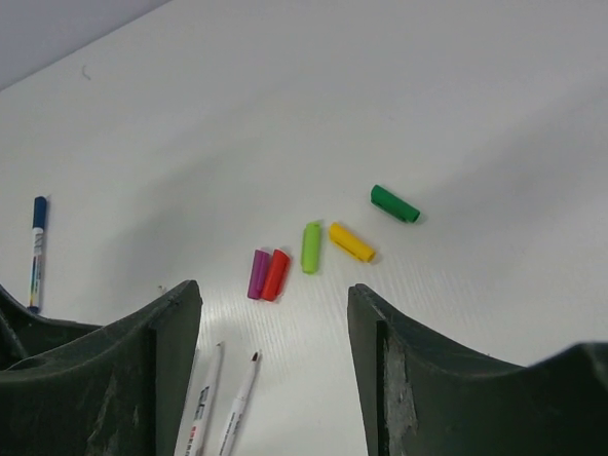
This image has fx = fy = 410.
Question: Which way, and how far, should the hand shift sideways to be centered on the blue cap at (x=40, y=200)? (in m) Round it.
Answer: Left by 0.28 metres

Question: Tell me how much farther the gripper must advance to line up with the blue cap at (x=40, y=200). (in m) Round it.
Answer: 0.25 metres

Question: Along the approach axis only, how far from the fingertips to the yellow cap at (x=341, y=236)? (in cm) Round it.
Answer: 12 centimetres

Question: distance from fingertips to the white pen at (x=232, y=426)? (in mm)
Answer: 188 millimetres

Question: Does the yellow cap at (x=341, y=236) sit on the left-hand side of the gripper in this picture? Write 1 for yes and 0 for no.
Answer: 0

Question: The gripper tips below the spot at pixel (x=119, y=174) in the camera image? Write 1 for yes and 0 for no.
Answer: 1

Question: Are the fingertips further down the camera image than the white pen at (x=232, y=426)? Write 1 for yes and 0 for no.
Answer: 0

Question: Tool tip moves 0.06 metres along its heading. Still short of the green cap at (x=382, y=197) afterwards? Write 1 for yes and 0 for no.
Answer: 1

